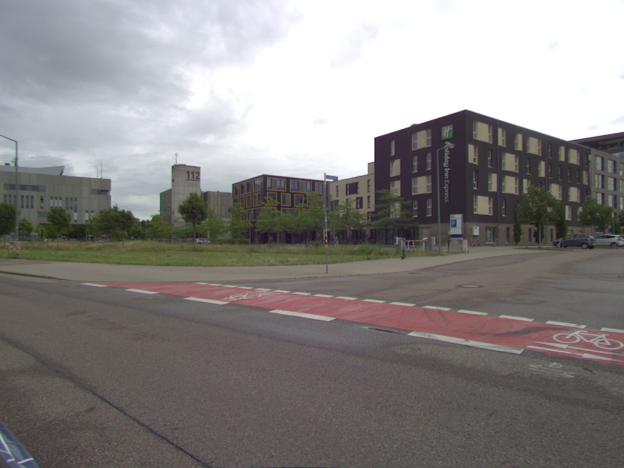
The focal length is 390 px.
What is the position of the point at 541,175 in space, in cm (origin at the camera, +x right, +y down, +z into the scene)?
(3361, -839, 5796)

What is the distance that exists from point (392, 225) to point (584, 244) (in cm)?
1909

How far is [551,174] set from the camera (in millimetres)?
59873

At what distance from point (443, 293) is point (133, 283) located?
997cm

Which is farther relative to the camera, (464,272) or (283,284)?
(464,272)

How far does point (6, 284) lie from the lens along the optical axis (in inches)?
513

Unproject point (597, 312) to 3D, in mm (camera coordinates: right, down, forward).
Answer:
(4850, 1294, 6732)

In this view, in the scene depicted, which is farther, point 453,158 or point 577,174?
point 577,174

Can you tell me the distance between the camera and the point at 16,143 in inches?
1088

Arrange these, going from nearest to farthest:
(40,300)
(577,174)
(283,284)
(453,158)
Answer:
(40,300) → (283,284) → (453,158) → (577,174)

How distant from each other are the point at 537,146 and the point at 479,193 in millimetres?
16788

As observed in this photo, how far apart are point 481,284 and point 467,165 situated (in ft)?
131

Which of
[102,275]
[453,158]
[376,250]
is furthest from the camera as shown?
[453,158]

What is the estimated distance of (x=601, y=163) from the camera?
7134cm

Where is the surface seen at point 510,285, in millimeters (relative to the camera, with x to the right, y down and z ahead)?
(5495, 1386, 10925)

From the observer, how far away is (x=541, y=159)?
57.9m

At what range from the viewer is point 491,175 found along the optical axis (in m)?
50.5

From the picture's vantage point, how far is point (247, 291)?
10.4 meters

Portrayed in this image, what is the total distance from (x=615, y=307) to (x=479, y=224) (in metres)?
44.2

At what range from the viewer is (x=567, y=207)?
205 feet

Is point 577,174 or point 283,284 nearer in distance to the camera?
point 283,284

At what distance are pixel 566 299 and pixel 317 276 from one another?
767 centimetres

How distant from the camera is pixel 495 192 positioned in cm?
5075
